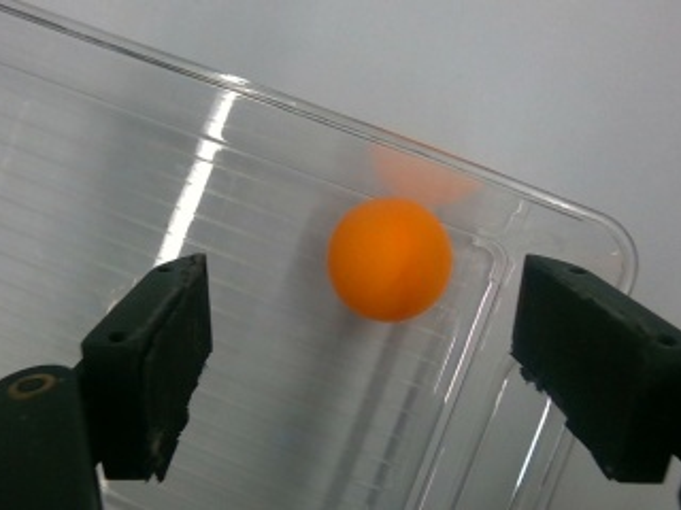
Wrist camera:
**Question:** Please compare the point at (373, 211) and the point at (230, 415) and say which is nearer to the camera.
**Answer:** The point at (373, 211).

**Question:** From the viewpoint of this shot, is the point at (167, 128) under 40 cm away? (Y/N)
**Answer:** Y.

**Question:** Depth estimate for the point at (624, 253), please. No need to be exact.
**Answer:** 18 cm.

**Question:** What is the distance between the camera and the point at (358, 464)? No need to be exact.
**Answer:** 18 cm.

